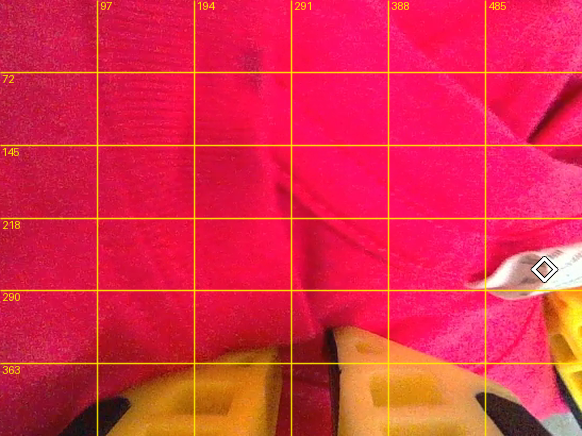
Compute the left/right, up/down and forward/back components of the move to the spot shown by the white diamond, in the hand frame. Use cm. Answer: Estimate: 6.5 centimeters right, 0.5 centimeters up and 2.4 centimeters forward.
